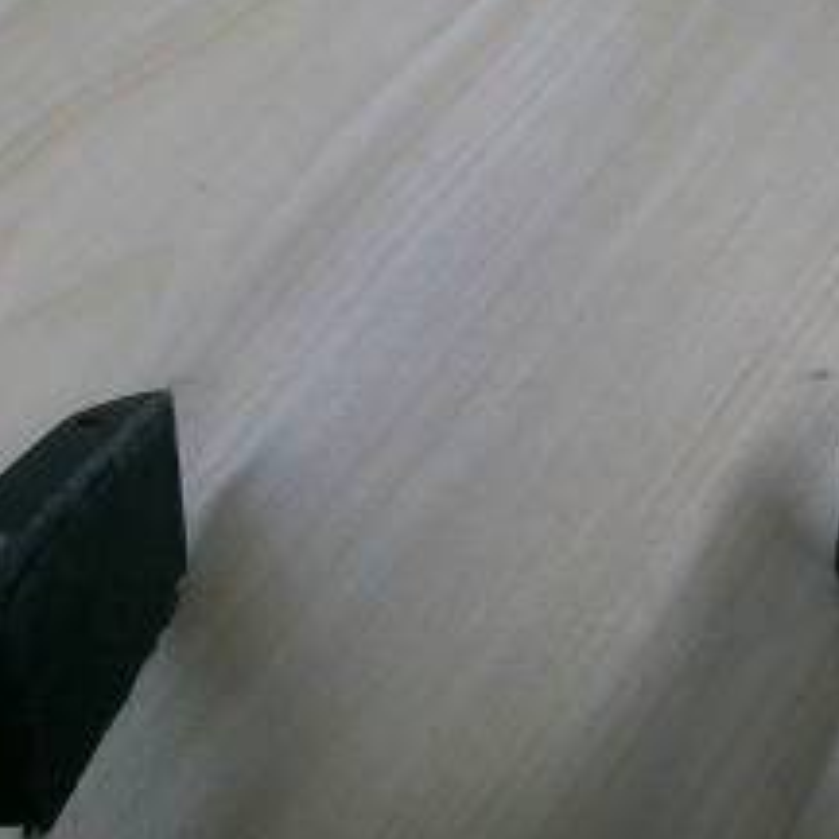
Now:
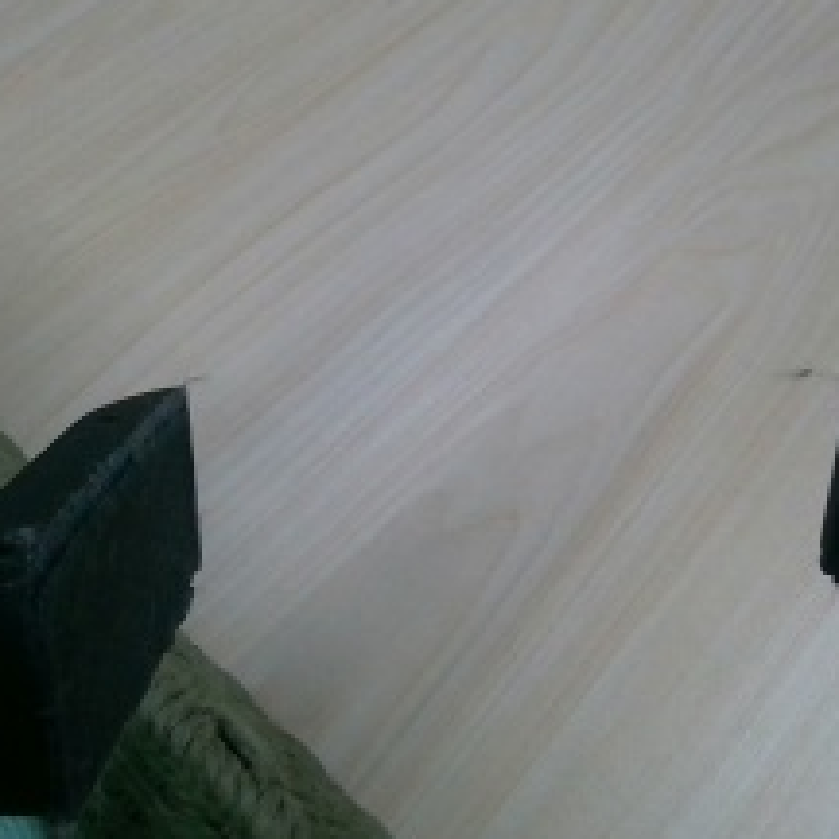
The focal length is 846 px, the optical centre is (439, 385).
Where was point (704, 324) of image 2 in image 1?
[444, 25]
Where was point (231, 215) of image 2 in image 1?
out of view
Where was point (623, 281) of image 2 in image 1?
out of view
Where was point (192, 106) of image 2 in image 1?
out of view
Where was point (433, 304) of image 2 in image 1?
out of view
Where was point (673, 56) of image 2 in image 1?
out of view
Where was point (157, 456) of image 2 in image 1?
on the gripper
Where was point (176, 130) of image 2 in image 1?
out of view
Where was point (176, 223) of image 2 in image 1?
out of view
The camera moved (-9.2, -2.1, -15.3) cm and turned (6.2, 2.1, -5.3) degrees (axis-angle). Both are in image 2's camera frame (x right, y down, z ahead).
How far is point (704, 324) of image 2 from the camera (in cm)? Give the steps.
Same point in image 1: (444, 25)
Lens distortion: small
Corrected for the turn = (444, 25) rotated by (-6.2, -2.1, 5.3) degrees = (441, 129)
Disparity in x = 441 − 704 = -263 px
Pixels from centre = 441 − 439 = 2 px
Depth = (focal length × move right − pixels from centre × move ahead) / disparity = (846 × (-9.2) − 2 × (-15.3)) / (-263) = (-7783.2 − (-30.6)) / (-263) = -7752.6 / (-263) = 29.5 cm
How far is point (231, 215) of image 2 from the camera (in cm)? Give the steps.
Same point in image 1: out of view, so can't triangulate
Depth ≈ 30.7 cm
